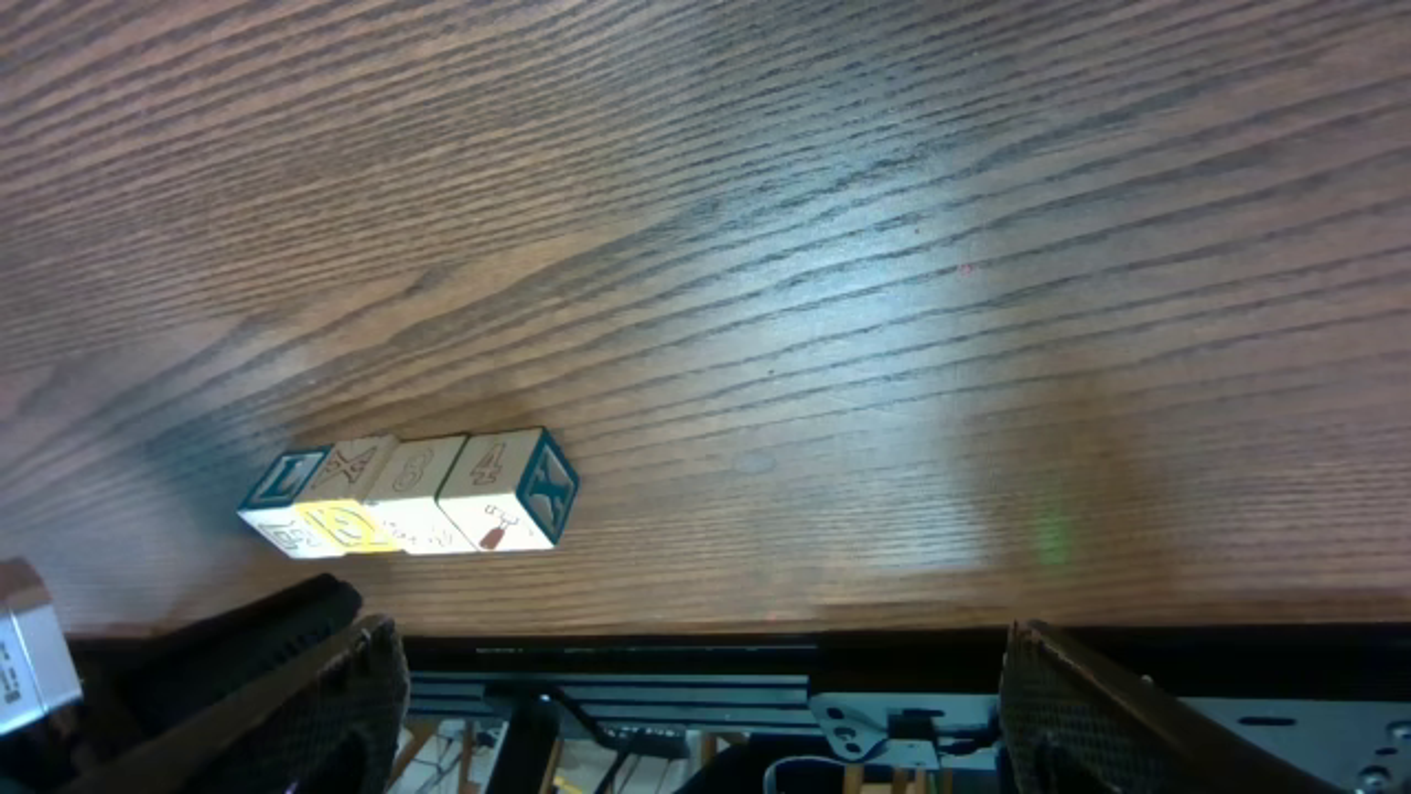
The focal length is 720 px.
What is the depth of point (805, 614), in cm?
29.8
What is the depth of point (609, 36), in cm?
14.9
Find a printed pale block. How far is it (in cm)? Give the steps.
Location: (400, 503)
Endpoints: (410, 441), (424, 553)
Apparent size = sqrt((424 - 410)**2 + (553 - 441)**2) = 113 px
Physical size ~ 4.0 cm
Distance = focal length * physical size / apparent size = 720 * 4.0 / 113 = 25.5 cm
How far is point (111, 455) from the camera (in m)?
0.313
